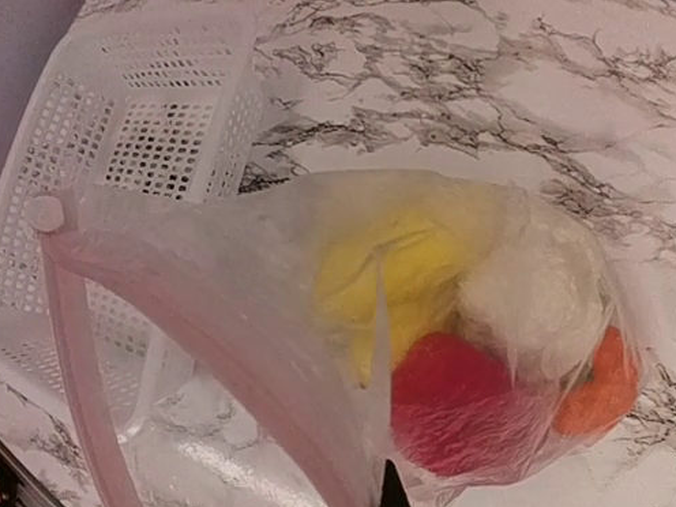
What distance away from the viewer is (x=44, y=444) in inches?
17.51

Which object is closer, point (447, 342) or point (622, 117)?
point (447, 342)

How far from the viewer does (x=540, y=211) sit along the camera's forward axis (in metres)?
0.32

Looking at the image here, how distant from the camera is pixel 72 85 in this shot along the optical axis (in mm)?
429

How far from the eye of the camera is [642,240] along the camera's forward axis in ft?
1.00

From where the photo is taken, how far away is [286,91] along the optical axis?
16.67 inches

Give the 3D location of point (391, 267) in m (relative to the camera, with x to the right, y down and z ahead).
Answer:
(0.033, 0.009, 0.291)

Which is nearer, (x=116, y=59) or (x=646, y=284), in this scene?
(x=646, y=284)

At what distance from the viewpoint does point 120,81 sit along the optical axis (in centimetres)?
46.0

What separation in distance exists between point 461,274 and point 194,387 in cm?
24.7

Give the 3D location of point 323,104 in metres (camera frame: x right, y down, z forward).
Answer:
(-0.013, -0.134, 0.409)

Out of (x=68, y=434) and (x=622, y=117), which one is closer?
(x=622, y=117)

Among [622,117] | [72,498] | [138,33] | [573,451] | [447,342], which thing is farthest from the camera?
[72,498]

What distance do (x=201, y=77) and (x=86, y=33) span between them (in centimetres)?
13.5

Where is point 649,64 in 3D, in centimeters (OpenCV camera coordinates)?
(26.9, -16.4, 32.3)

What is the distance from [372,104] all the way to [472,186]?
117 mm

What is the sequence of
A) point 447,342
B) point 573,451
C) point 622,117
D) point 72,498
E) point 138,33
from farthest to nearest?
point 72,498 > point 138,33 > point 622,117 > point 573,451 > point 447,342

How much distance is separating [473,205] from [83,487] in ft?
1.57

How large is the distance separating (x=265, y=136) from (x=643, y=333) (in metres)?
0.36

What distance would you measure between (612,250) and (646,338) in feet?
0.24

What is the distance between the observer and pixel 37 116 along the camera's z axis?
1.330 ft

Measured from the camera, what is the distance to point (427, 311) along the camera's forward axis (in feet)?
0.92

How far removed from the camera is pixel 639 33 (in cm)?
32.9
